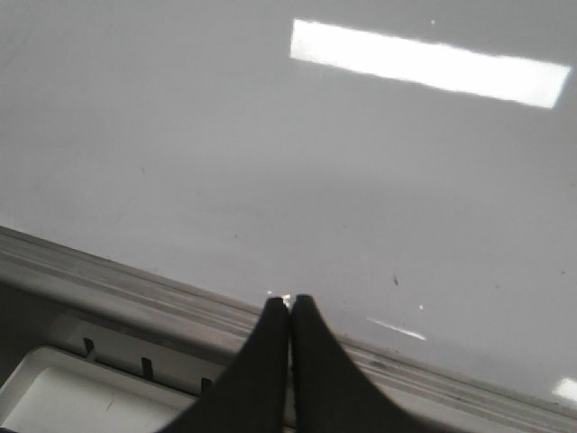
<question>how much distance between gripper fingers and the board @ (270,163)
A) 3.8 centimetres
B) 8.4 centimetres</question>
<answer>B</answer>
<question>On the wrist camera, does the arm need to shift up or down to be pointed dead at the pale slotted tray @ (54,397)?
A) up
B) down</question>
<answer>B</answer>
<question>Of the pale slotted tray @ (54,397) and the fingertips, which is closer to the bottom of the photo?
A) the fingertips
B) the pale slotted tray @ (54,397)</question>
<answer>B</answer>
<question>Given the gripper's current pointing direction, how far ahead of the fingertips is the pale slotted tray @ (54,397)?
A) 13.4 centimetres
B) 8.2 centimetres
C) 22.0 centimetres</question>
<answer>A</answer>
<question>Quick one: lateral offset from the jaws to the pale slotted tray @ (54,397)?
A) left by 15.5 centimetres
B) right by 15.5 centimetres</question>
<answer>A</answer>
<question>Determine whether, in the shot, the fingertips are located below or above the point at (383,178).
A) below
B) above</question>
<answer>A</answer>
